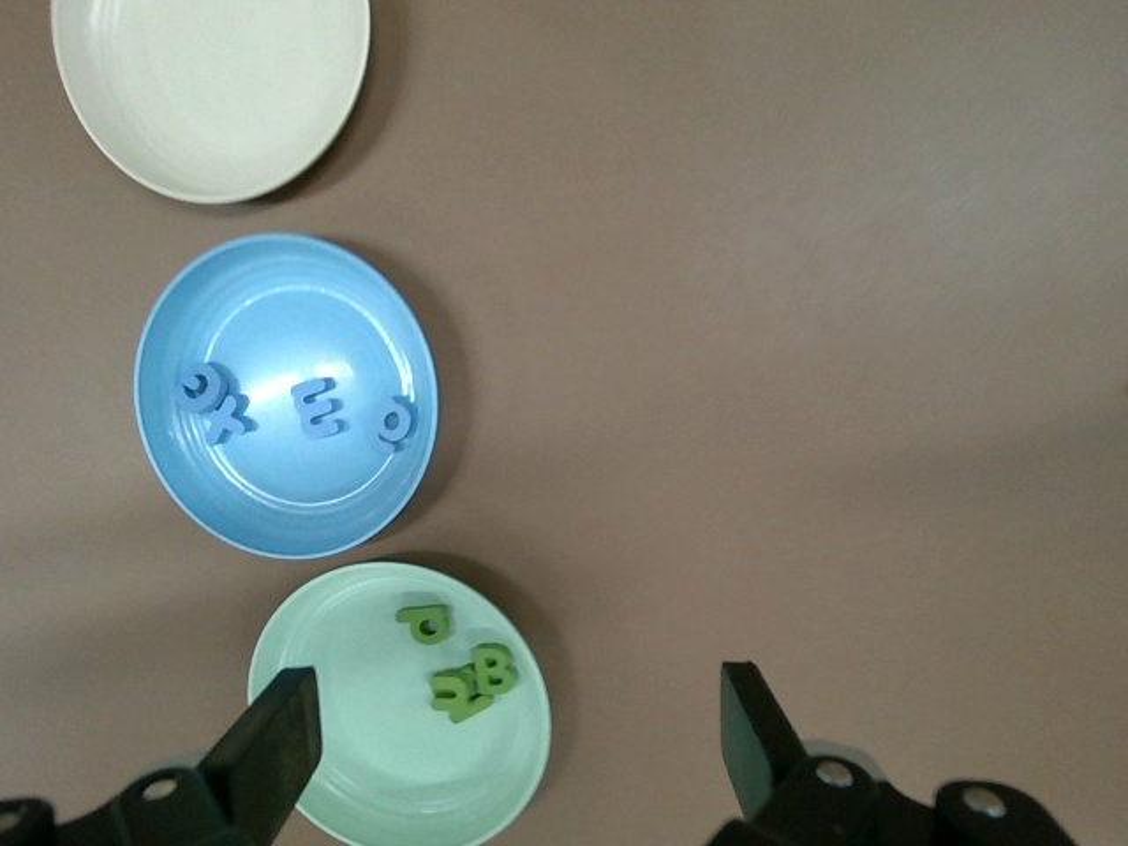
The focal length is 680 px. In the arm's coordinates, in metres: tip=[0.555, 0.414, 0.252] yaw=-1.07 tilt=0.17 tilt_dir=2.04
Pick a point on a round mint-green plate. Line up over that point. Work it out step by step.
Round mint-green plate: at (406, 776)
Spot straight below the gripper: (615, 477)
Offset right in the image ≈ -0.142 m
Offset up in the image ≈ -0.206 m
Image right, in the arm's axes = (cos(yaw), sin(yaw)) = (cos(-1.07), sin(-1.07)) = (0.480, -0.877)
Image up, in the arm's axes = (-sin(yaw), cos(yaw)) = (0.877, 0.480)
Move = offset right × image right + offset up × image up = -0.142 × (0.480, -0.877) + (-0.206) × (0.877, 0.480) = (-0.249, 0.026) m
Goal = tip + move = (0.555, 0.414) + (-0.249, 0.026) = (0.306, 0.440) m
Distance to move = √((-0.249)² + 0.026²) = 0.250 m
Lined up before the move (within 0.02 m)? 0.250 ≥ 0.02, so no
